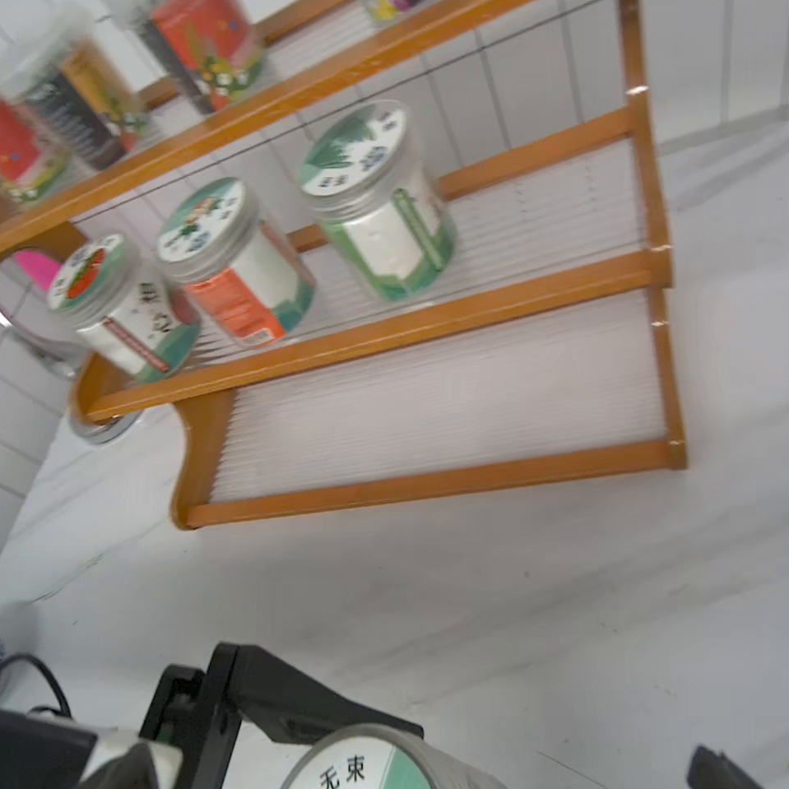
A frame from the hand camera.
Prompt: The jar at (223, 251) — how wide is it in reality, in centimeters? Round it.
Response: About 7 centimeters.

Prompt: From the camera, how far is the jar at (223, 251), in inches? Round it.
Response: About 14 inches.

